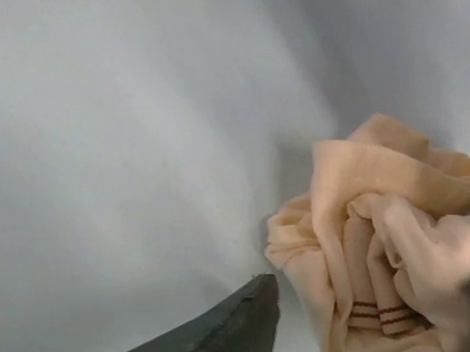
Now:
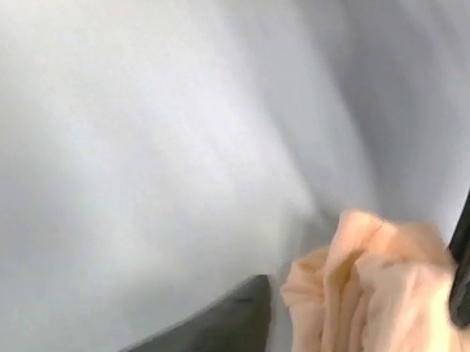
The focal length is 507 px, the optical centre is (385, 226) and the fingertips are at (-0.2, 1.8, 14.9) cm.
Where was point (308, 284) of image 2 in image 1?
[296, 238]
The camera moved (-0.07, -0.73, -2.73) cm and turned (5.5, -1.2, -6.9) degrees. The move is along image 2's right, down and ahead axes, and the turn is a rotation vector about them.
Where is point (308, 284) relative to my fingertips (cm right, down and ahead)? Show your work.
Same point in image 1: (296, 238)
Lens distortion: small
With the camera's turn undone = (296, 238) rotated by (-5.5, 1.2, 6.9) degrees = (303, 277)
Disparity in y = 277 - 284 = -7 px, too small to triangulate
Depth: about 18.8 cm
Right of the camera = (x - centre x) * depth / focal length = (308 - 385) * 18.8 / 507 = -2.9 cm
Down from the camera = (y - centre y) * depth / focal length = (284 - 226) * 18.8 / 507 = 2.2 cm
Offset = (right, down, depth) - fingertips = (-2.9, 2.2, 18.8) - (-0.2, 1.8, 14.9) = (-2.7, 0.4, 3.9) cm
Between the fingers? no
